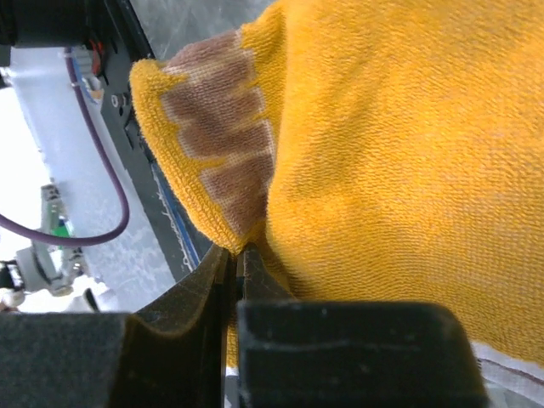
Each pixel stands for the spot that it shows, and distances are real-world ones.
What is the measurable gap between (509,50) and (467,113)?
0.017m

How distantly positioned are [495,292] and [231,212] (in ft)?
0.282

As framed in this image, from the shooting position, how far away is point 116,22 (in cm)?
26.0

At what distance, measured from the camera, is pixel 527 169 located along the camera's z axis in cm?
9.4

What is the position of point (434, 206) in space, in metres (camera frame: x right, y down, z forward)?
(0.048, 0.001, 0.112)

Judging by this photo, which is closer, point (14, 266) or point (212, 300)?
point (212, 300)

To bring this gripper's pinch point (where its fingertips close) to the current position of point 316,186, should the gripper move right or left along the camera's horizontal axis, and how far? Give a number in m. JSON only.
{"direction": "right", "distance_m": 0.029}

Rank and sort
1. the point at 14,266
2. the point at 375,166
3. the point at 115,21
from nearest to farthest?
the point at 375,166, the point at 115,21, the point at 14,266

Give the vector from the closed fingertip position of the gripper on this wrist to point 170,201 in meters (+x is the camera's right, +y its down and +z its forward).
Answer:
(-0.066, -0.020, 0.137)

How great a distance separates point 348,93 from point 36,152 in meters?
0.785

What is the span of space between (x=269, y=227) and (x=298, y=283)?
23mm

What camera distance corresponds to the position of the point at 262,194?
143 mm

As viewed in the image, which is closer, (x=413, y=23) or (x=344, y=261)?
(x=413, y=23)

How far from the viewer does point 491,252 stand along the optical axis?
0.106m

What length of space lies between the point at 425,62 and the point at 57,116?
0.544 m

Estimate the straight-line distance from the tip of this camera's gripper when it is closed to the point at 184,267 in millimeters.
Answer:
160

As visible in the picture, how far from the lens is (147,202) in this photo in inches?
12.69

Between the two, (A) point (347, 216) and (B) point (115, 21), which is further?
(B) point (115, 21)

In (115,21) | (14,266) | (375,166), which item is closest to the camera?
(375,166)

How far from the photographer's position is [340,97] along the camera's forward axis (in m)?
0.119

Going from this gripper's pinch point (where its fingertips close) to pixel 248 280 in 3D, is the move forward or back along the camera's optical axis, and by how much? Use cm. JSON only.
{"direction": "back", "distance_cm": 5.2}

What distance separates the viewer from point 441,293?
0.120m

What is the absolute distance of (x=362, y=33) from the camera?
11.2 centimetres

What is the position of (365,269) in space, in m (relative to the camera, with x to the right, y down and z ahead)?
(0.032, 0.023, 0.128)

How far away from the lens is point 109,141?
1.191 feet

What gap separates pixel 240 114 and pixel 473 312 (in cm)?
10.1

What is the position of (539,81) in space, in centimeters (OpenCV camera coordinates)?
(6.3, -2.9, 8.9)
